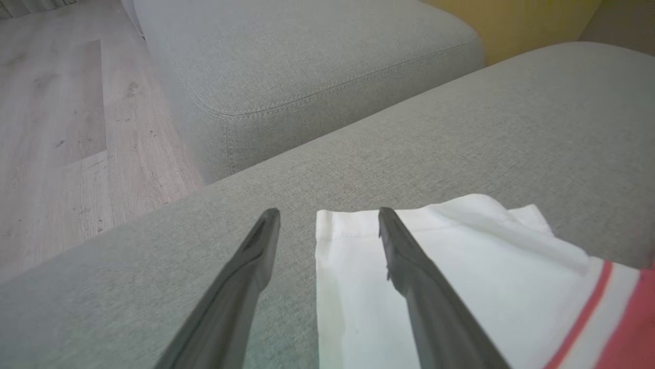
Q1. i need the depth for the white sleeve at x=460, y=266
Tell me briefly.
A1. Its depth is about 128 mm.

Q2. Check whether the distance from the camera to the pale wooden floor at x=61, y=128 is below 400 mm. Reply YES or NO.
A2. NO

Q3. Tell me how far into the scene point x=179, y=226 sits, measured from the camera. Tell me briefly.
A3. Approximately 164 mm.

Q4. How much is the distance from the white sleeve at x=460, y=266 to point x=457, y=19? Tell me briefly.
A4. It's about 568 mm.

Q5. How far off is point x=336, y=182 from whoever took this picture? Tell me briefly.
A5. It's roughly 175 mm from the lens.

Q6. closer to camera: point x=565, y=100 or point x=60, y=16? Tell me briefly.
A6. Point x=565, y=100, I think.

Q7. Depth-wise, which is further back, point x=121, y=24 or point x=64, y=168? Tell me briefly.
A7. Farther: point x=121, y=24

